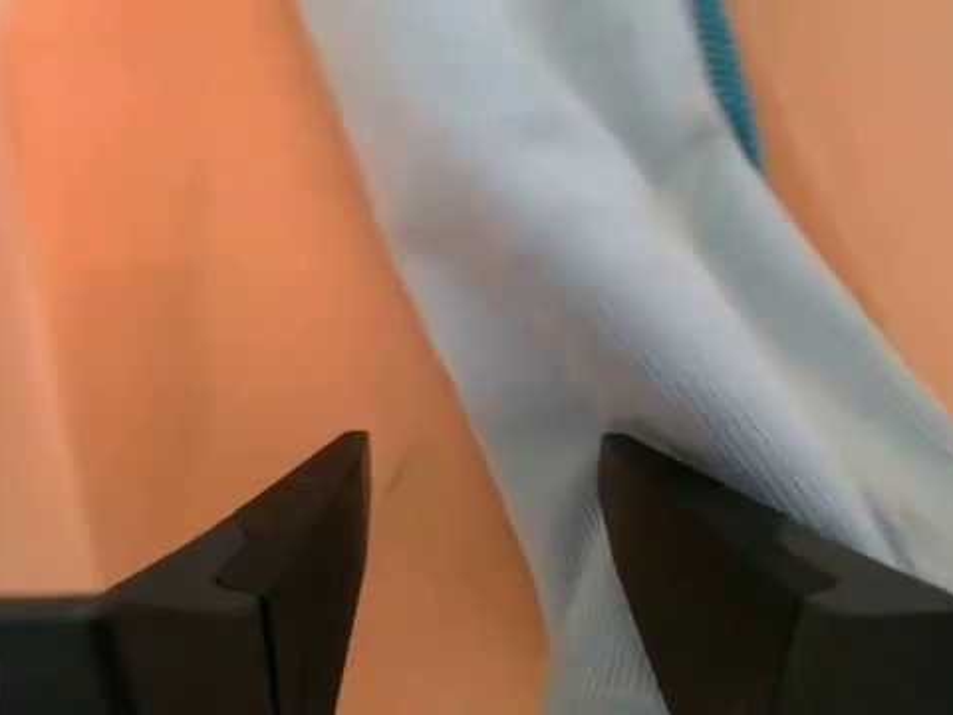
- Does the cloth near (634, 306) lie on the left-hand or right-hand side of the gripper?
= right
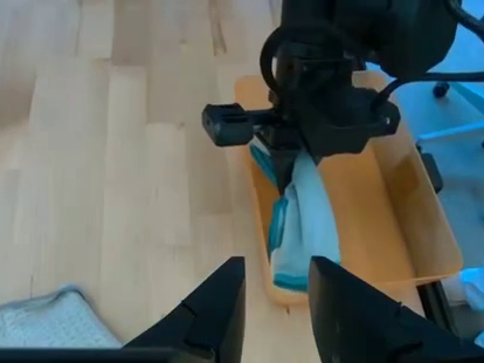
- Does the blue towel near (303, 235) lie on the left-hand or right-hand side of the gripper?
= right
